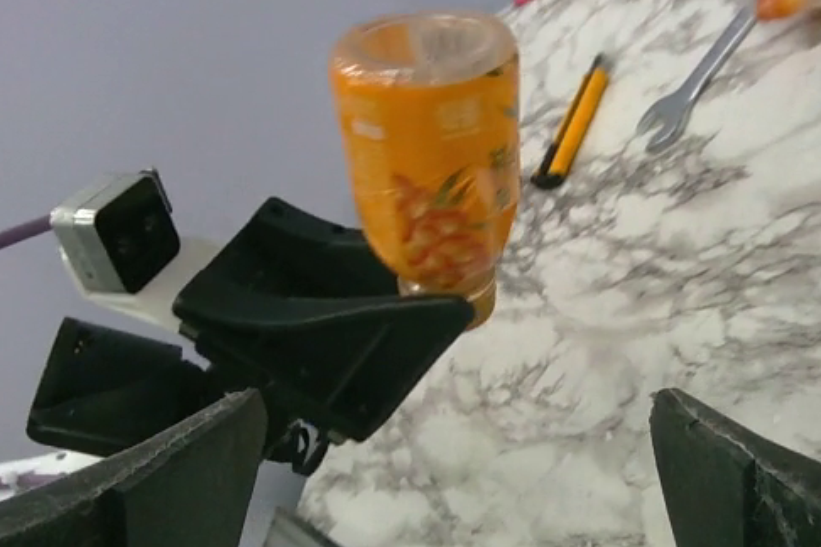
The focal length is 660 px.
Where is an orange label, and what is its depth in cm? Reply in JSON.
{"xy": [433, 149], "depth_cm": 20.5}
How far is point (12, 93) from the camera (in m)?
0.713
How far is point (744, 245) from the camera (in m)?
0.448
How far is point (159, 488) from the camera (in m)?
0.101
